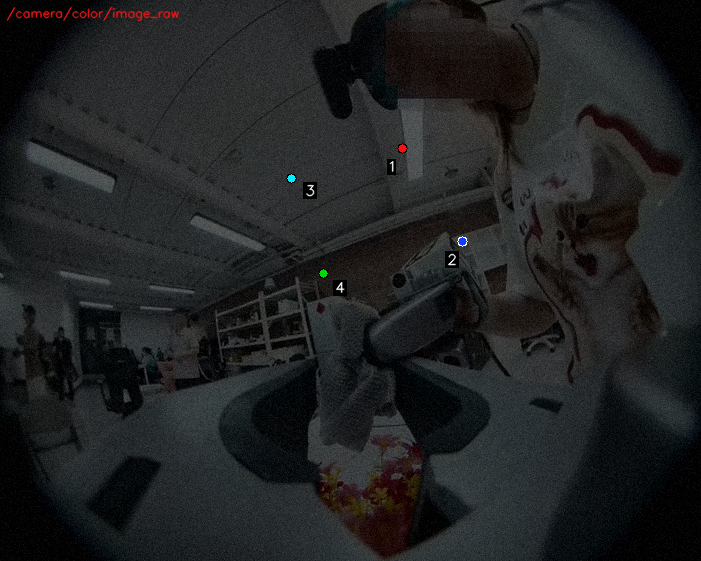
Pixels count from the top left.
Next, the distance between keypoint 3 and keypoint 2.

Approx. 2.77 metres

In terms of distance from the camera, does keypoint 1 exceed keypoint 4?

No

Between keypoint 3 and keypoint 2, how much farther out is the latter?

Approx. 0.51 metres

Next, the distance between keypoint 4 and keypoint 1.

Approx. 2.68 metres

